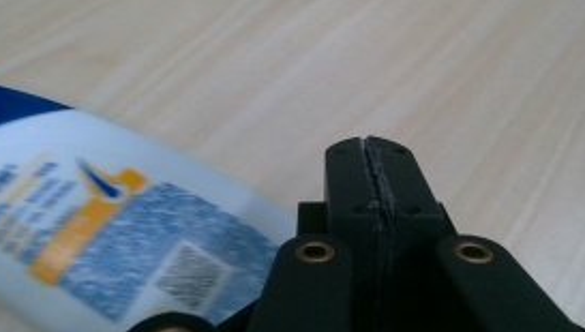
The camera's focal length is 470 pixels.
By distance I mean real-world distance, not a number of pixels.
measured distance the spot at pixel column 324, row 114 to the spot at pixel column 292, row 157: 0.9 inches
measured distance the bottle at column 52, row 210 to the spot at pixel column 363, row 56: 5.1 inches
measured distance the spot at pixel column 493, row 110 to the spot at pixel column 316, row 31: 3.2 inches
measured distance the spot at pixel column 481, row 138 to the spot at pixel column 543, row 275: 2.2 inches
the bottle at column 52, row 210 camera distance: 4.9 inches
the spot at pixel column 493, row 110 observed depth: 7.4 inches
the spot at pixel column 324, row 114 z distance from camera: 7.1 inches
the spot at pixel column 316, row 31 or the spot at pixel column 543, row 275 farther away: the spot at pixel column 316, row 31
